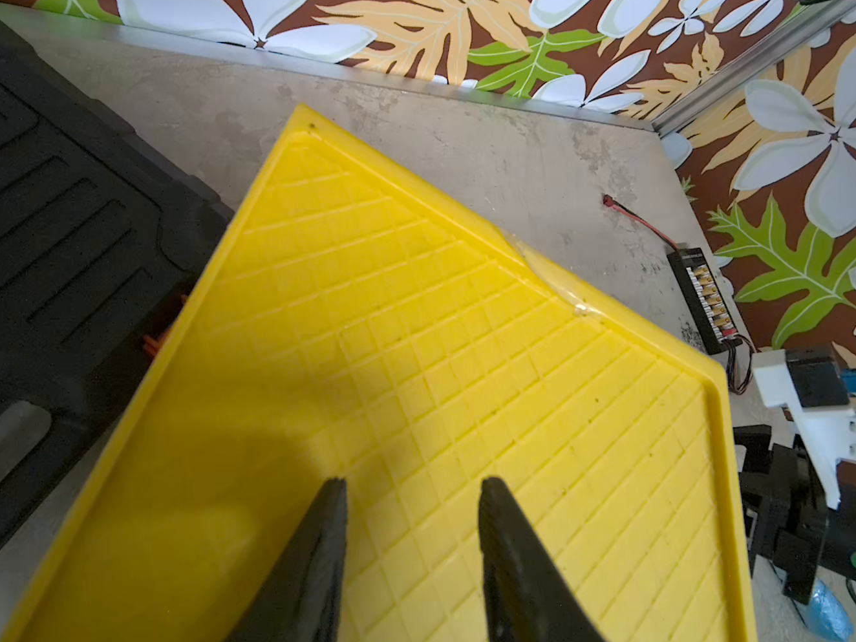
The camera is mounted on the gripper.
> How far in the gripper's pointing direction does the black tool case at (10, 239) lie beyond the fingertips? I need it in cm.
12.1 cm.
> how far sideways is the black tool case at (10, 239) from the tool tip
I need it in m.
Left 0.190 m.
